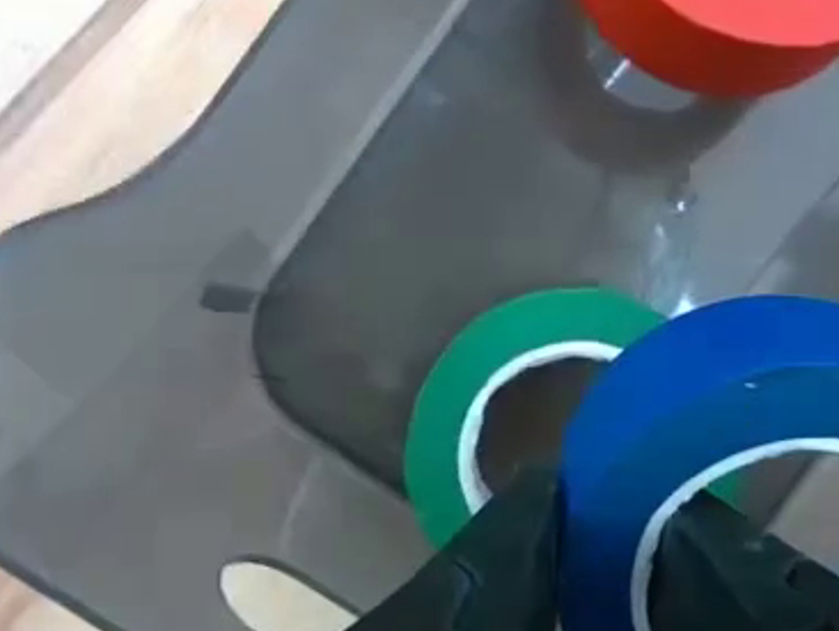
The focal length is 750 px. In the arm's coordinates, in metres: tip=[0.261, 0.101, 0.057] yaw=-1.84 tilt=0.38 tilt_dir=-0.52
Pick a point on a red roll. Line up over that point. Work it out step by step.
Red roll: pixel (732, 17)
Where the gripper would land: (600, 495)
Offset right in the image ≈ 0.023 m
Offset up in the image ≈ 0.077 m
Image right, in the arm's axes = (cos(yaw), sin(yaw)) = (cos(-1.84), sin(-1.84)) = (-0.266, -0.964)
Image up, in the arm's axes = (-sin(yaw), cos(yaw)) = (0.964, -0.266)
Move = offset right · image right + offset up · image up = 0.023 · (-0.266, -0.964) + 0.077 · (0.964, -0.266) = (0.068, -0.043) m
Goal = tip + move = (0.261, 0.101) + (0.068, -0.043) = (0.329, 0.058) m
Distance to move = √(0.068² + (-0.043)²) = 0.080 m
Lined up already (within 0.02 m)? 0.080 ≥ 0.02, so no
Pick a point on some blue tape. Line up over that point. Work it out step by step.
Blue tape: pixel (766, 370)
Where the gripper would land: (600, 495)
Offset right in the image ≈ 0.014 m
Offset up in the image ≈ 0.018 m
Image right, in the arm's axes = (cos(yaw), sin(yaw)) = (cos(-1.84), sin(-1.84)) = (-0.266, -0.964)
Image up, in the arm's axes = (-sin(yaw), cos(yaw)) = (0.964, -0.266)
Move = offset right · image right + offset up · image up = 0.014 · (-0.266, -0.964) + 0.018 · (0.964, -0.266) = (0.014, -0.018) m
Goal = tip + move = (0.261, 0.101) + (0.014, -0.018) = (0.275, 0.083) m
Distance to move = √(0.014² + (-0.018)²) = 0.023 m
Lined up already (within 0.02 m)? 0.023 ≥ 0.02, so no
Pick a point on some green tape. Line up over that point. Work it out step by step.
Green tape: pixel (558, 324)
Where the gripper would land: (600, 495)
Offset right in the image ≈ -0.001 m
Offset up in the image ≈ 0.029 m
Image right, in the arm's axes = (cos(yaw), sin(yaw)) = (cos(-1.84), sin(-1.84)) = (-0.266, -0.964)
Image up, in the arm's axes = (-sin(yaw), cos(yaw)) = (0.964, -0.266)
Move = offset right · image right + offset up · image up = -0.001 · (-0.266, -0.964) + 0.029 · (0.964, -0.266) = (0.028, -0.007) m
Goal = tip + move = (0.261, 0.101) + (0.028, -0.007) = (0.289, 0.094) m
Distance to move = √(0.028² + (-0.007)²) = 0.029 m
Lined up already (within 0.02 m)? 0.029 ≥ 0.02, so no
